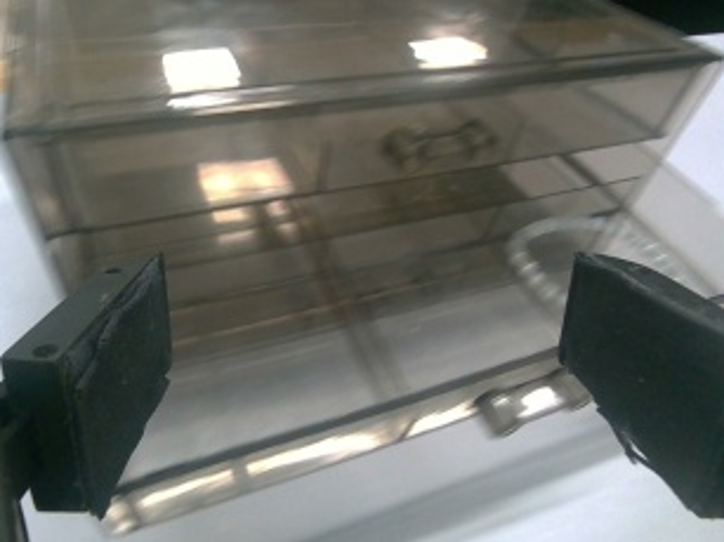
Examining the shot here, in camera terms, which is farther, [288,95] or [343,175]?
[343,175]

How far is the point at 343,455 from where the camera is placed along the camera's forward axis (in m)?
0.139

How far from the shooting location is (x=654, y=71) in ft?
0.612

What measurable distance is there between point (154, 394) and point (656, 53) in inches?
7.93

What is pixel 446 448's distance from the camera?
0.183 metres

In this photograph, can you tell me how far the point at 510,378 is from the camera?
14.0 centimetres

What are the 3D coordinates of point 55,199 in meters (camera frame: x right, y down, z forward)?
(-0.079, -0.019, 0.124)

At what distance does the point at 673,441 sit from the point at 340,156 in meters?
0.108

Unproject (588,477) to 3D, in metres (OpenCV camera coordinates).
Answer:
(0.078, 0.071, 0.184)

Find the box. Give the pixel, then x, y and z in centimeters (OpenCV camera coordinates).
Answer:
[345,119], at (-0.5, -4.3, 14.6)

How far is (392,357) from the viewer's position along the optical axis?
20.5 centimetres

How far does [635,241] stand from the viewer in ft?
0.744

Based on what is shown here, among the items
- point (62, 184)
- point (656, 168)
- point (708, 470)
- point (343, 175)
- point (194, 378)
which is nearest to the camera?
point (708, 470)

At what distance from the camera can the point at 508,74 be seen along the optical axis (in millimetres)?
165

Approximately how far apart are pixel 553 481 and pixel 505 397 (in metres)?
0.061

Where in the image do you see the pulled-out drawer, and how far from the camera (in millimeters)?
(321, 378), 194 millimeters

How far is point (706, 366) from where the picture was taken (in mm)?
74
